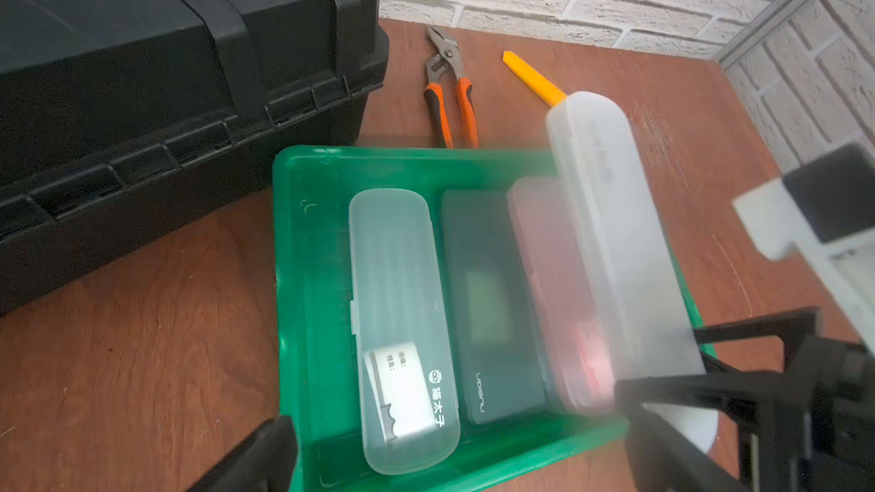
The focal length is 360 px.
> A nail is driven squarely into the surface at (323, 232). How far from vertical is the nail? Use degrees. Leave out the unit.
4
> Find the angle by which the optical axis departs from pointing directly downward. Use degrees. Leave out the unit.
26
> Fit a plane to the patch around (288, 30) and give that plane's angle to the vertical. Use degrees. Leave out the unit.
6
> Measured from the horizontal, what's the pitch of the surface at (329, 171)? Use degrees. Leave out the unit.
80
